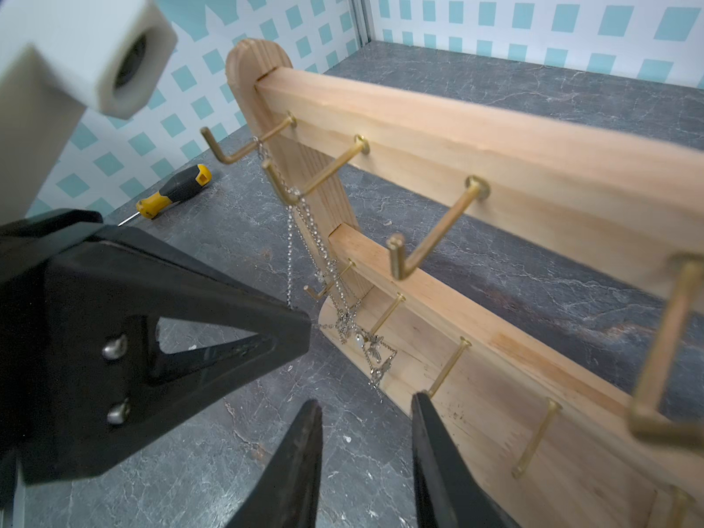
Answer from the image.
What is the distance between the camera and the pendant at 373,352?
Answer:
approximately 22.0 cm
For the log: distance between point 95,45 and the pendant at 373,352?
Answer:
approximately 20.0 cm
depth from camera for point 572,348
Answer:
approximately 19.9 cm
